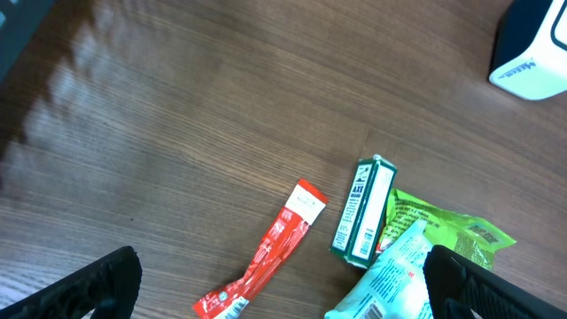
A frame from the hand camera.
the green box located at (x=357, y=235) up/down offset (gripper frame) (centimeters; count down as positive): 9.6
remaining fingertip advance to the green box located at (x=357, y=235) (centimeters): 12.5
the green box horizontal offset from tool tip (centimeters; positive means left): -6.4
